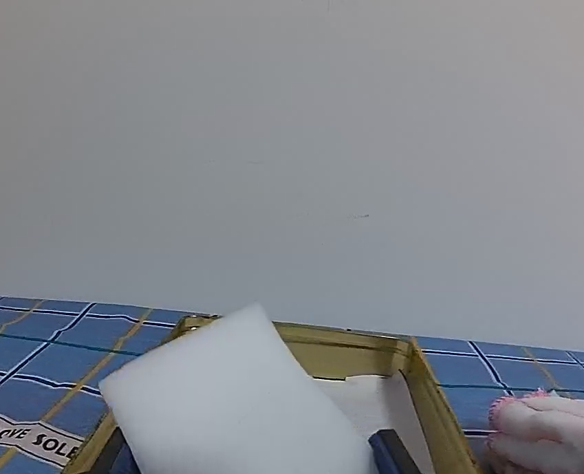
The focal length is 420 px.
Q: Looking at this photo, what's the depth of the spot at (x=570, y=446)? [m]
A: Approximately 0.173 m.
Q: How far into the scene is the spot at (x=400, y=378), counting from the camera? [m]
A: Depth: 0.335 m.
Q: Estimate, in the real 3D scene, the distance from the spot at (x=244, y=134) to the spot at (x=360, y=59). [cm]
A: approx 15.5 cm
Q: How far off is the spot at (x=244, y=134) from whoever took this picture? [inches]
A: That's 18.2 in.
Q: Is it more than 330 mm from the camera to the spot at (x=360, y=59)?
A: yes
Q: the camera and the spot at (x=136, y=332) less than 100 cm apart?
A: yes
